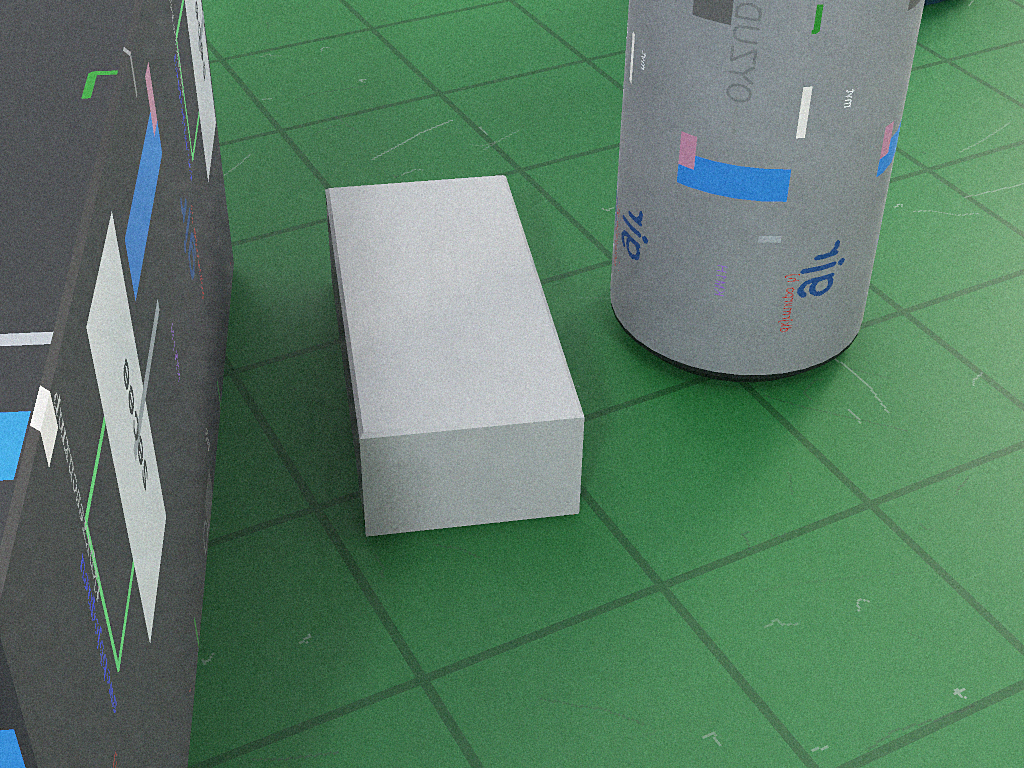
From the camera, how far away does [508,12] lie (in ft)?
1.441

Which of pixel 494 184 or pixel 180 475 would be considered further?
pixel 494 184

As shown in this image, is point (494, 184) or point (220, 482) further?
point (494, 184)

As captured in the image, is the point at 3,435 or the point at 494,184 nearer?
the point at 3,435

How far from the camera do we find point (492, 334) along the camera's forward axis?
0.893 feet

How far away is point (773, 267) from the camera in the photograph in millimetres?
279

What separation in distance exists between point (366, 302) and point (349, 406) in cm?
2.1

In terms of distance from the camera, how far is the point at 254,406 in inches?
11.54

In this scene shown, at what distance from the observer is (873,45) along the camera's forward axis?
256 millimetres

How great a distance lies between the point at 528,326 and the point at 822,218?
0.058 metres

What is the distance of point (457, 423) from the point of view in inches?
9.92

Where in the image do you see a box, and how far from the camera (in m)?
[450, 358], 0.266 m

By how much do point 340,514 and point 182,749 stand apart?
0.061 metres

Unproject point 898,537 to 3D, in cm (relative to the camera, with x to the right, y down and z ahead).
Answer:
(6.9, 2.7, 26.6)

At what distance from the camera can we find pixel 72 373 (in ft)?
0.511

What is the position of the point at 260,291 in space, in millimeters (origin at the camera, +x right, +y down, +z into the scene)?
(-55, -20, 324)

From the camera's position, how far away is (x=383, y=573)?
25.8 cm

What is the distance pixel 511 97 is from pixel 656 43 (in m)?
0.136
